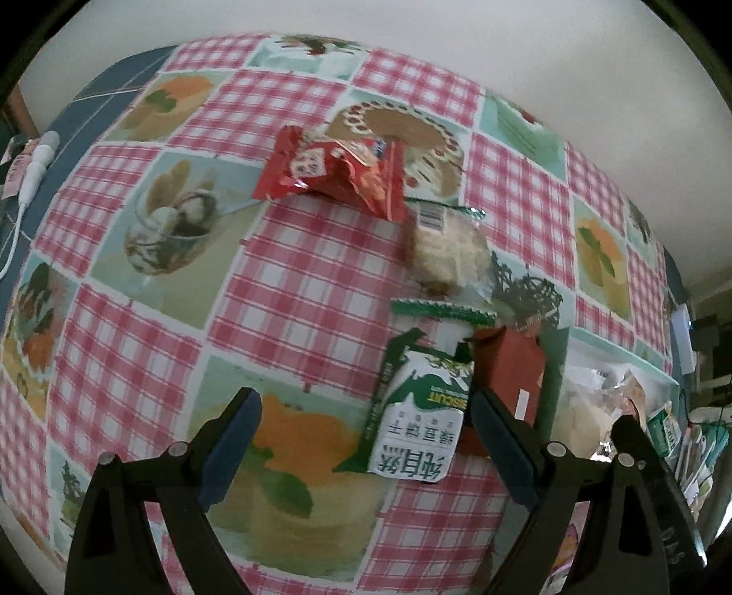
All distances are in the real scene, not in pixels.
Find the distance between the point at [512, 342] and the point at [154, 333]. Tell me briefly.
Close to 19.8 cm.

If you measured straight from the point at [292, 242] to the point at [411, 280] with a ruler, what would you get? Tell me briefly.
Estimated: 7.2 cm.

Between the point at [591, 240] and the point at [292, 242], which is nearer the lens? Tell me briefly.
Looks like the point at [292, 242].

